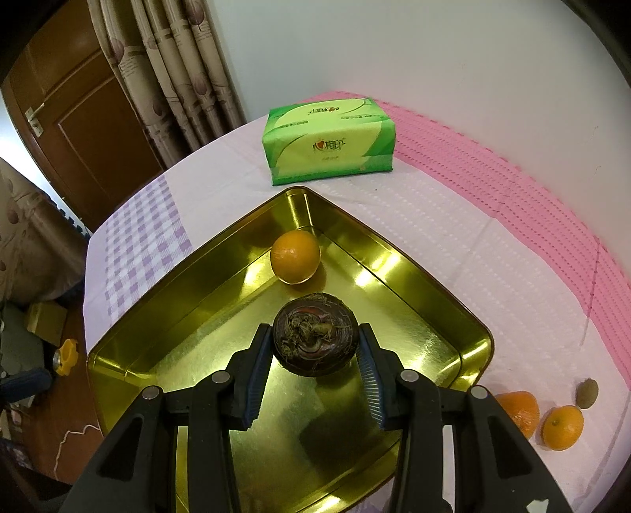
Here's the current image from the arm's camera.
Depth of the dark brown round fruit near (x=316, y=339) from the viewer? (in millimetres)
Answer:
roughly 101 millimetres
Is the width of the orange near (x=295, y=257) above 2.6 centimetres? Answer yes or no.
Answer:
yes
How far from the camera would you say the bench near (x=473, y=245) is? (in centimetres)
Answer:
roughly 18 centimetres
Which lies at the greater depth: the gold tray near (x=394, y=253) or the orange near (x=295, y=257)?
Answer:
the orange
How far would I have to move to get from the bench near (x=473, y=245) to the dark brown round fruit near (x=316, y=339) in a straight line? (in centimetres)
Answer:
roughly 17 centimetres
